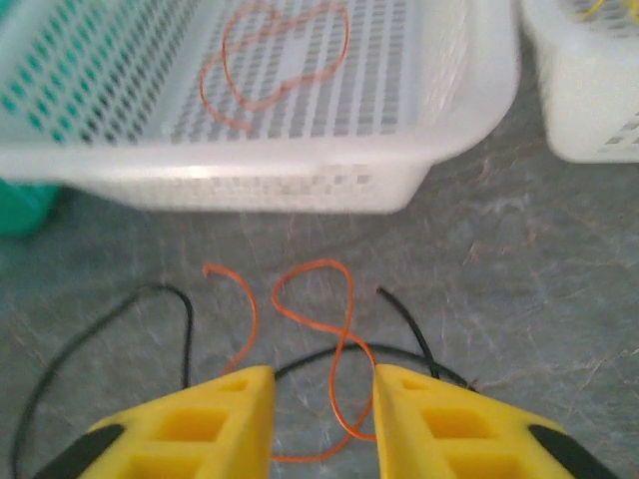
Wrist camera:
Increasing the gripper's distance from the white basket at (101, 74) requires a lateral move to the right.
For the teal basket at (25, 205) to line up with the gripper, a person would need to move it in this view to the right.
Sliding the white basket at (101, 74) over to the teal basket at (25, 205) would move it in the image in this vertical direction: down.
